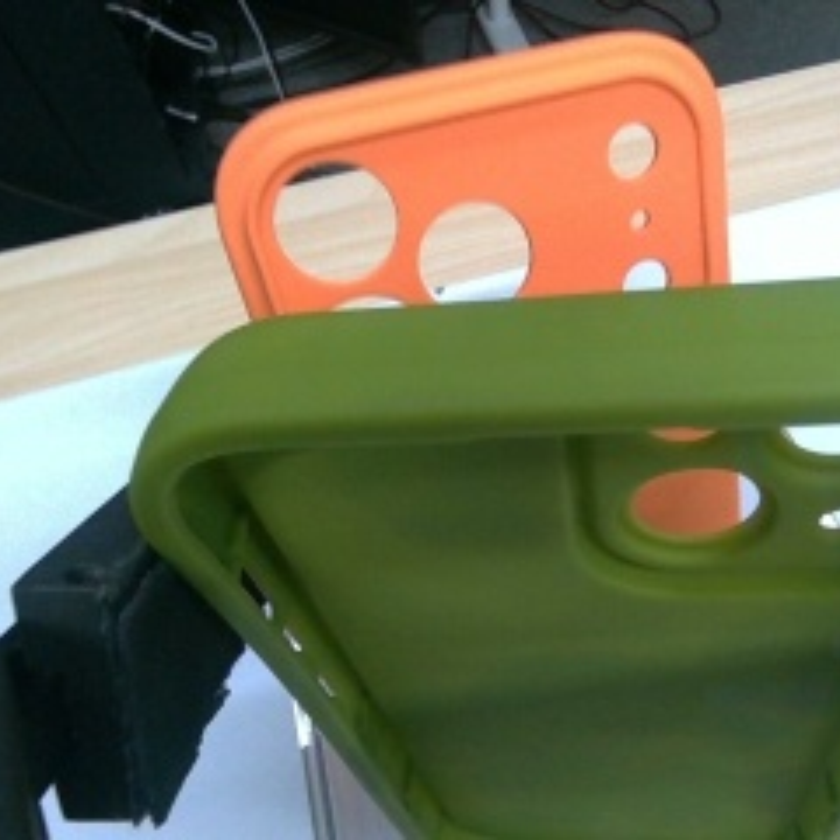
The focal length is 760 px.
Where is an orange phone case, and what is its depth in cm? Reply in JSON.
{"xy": [505, 173], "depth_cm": 10.6}
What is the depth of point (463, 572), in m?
0.078
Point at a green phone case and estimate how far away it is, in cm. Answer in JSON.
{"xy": [610, 579], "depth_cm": 7.9}
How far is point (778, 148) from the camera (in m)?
0.329
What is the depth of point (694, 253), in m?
0.116
